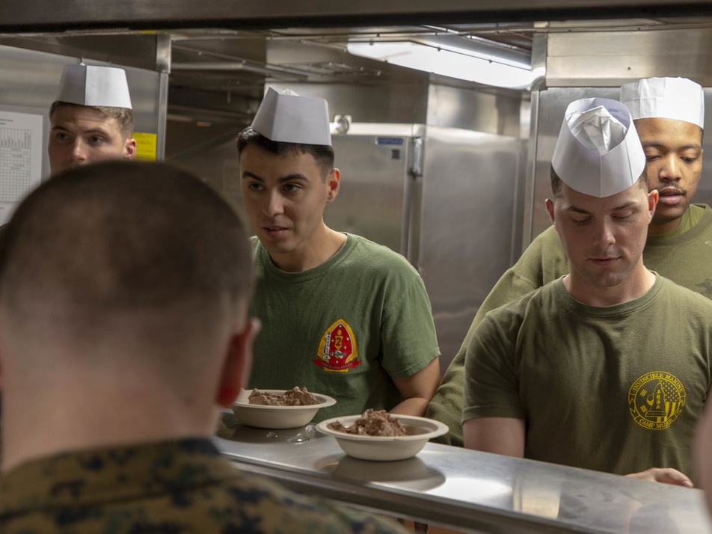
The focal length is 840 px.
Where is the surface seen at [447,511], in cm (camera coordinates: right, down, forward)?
(12, 33, 112)

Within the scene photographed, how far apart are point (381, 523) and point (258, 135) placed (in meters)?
1.44

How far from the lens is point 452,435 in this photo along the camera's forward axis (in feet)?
5.94

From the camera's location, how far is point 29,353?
652 mm

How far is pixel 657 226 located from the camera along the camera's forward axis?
2.25m

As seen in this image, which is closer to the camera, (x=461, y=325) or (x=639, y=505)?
(x=639, y=505)

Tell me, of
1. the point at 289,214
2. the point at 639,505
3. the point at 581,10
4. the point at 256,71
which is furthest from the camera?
the point at 256,71

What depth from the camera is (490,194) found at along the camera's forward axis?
15.6 ft

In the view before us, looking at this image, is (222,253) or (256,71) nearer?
(222,253)

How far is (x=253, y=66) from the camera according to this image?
4.16 m

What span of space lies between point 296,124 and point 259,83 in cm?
278

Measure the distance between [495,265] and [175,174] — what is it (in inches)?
165

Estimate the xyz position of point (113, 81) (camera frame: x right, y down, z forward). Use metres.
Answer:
(-0.73, -0.55, 2.51)

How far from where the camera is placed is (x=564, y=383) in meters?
1.63

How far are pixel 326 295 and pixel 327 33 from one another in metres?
0.69

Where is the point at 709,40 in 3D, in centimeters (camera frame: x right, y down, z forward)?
(112, -72, 267)

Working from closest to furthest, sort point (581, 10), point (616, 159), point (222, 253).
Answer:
point (222, 253) < point (581, 10) < point (616, 159)

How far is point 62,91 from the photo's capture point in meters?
2.49

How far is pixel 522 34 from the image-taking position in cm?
312

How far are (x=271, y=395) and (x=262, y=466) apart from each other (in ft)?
1.06

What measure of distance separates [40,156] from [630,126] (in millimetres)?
1843

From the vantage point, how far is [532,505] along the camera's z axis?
1.11 metres

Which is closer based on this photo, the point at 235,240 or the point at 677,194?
the point at 235,240
